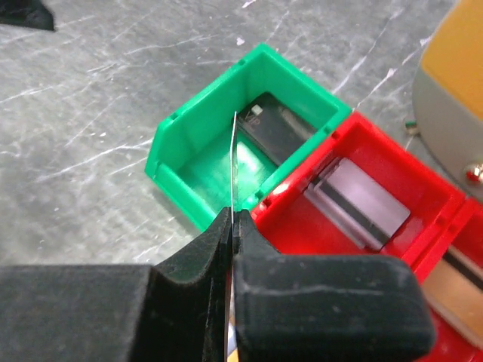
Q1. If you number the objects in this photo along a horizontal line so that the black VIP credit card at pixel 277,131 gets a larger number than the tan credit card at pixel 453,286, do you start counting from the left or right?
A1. right

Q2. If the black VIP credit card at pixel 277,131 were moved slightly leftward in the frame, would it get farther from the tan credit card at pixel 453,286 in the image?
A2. yes

